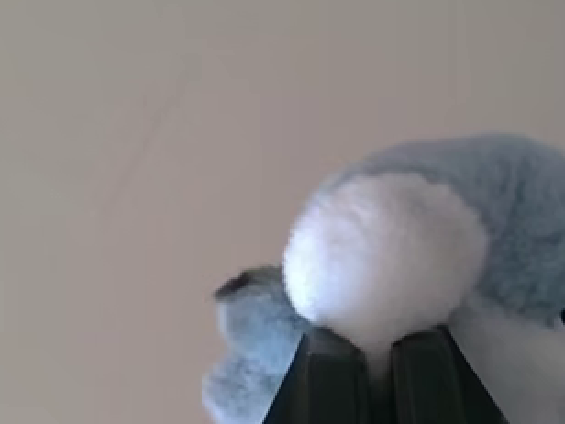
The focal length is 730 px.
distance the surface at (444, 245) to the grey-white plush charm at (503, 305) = 1.6 cm
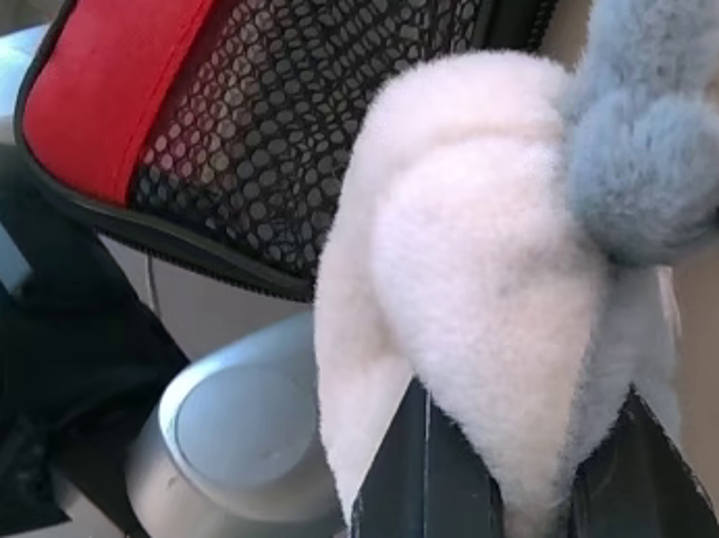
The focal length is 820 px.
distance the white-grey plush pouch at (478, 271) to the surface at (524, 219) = 0.8 cm
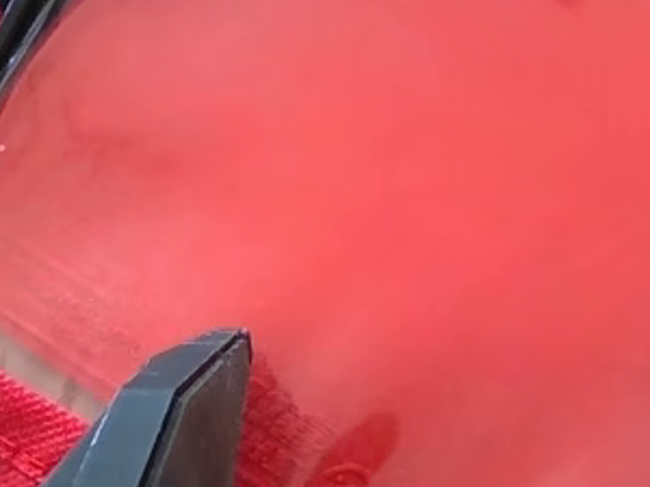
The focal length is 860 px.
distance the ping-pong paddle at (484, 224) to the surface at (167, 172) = 5.5 cm
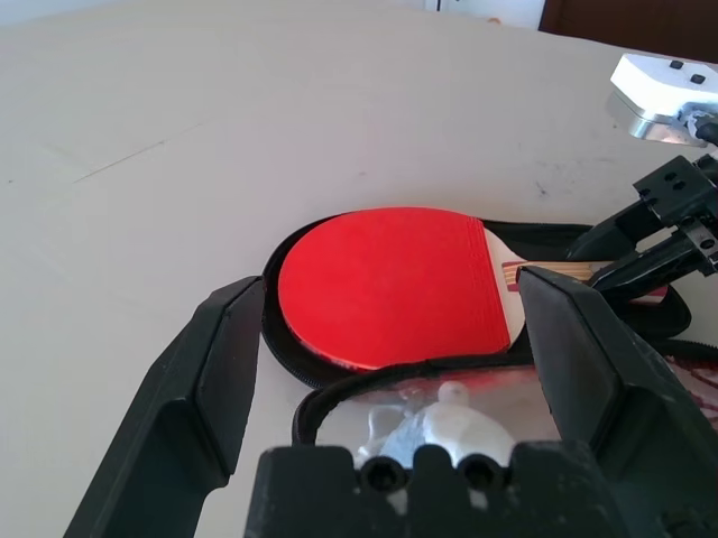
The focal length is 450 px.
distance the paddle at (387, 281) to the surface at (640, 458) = 22.9 cm
